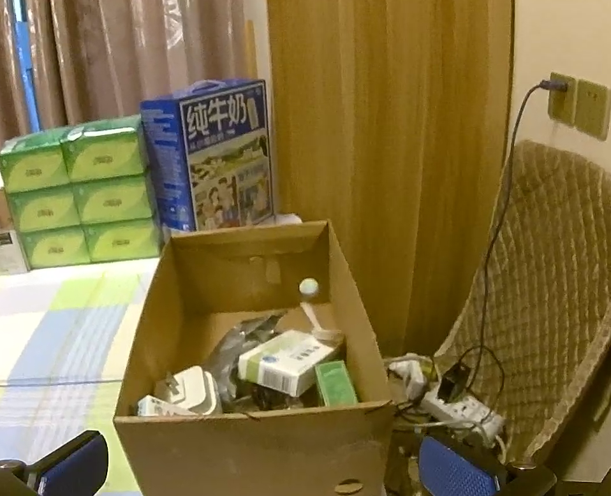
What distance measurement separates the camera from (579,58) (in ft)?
2.279

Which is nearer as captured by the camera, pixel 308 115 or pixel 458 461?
pixel 458 461

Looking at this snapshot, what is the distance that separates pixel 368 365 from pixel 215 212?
1.595 feet

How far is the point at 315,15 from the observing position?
2.662ft

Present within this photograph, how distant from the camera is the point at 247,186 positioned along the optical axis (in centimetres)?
88.3

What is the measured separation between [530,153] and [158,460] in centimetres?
79.7

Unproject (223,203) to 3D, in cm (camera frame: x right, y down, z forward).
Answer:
(-14.3, -8.0, 83.7)

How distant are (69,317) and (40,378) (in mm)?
140

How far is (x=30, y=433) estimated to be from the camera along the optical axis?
0.457 meters

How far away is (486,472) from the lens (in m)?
0.089

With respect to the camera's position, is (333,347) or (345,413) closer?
(345,413)

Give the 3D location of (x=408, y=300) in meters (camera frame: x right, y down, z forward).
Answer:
(0.246, 0.121, 1.119)

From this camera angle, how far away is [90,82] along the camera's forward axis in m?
1.543

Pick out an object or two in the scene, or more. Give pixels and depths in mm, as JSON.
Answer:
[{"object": "power strip", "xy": [457, 407], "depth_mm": 811}, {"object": "small green box", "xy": [336, 384], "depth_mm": 452}, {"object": "white spoon", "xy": [312, 313], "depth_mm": 634}, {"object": "white charger", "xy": [189, 394], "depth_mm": 421}, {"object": "open cardboard box", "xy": [259, 454], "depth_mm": 340}, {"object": "quilted chair", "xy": [553, 289], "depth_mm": 740}]

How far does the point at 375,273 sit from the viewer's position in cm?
107.1

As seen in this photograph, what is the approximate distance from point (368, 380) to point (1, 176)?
2.291 feet

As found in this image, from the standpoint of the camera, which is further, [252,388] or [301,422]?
[252,388]

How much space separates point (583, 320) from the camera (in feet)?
2.135
